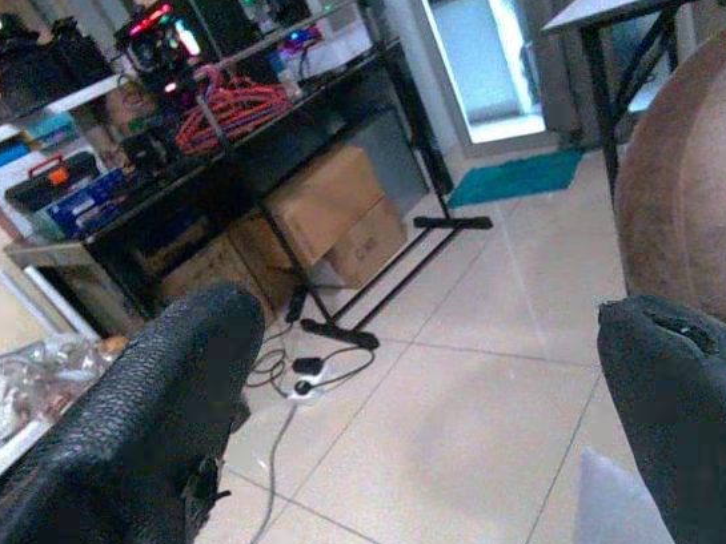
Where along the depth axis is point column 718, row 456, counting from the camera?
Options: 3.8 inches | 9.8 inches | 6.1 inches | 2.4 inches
2.4 inches

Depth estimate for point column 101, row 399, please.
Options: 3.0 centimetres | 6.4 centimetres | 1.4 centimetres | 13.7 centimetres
6.4 centimetres

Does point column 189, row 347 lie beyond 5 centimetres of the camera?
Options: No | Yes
Yes

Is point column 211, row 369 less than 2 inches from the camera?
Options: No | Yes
No

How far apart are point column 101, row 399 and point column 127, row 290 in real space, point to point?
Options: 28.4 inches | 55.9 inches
55.9 inches

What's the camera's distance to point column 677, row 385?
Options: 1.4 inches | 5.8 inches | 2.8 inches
2.8 inches

